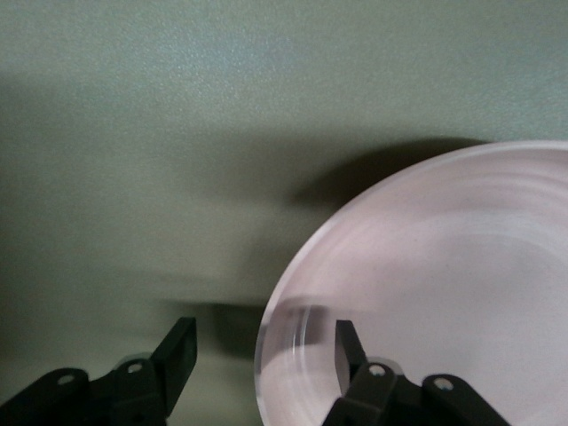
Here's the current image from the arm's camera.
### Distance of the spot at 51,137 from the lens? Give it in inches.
5.7 inches

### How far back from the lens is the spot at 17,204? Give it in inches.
6.0 inches

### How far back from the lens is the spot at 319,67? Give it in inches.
5.3 inches

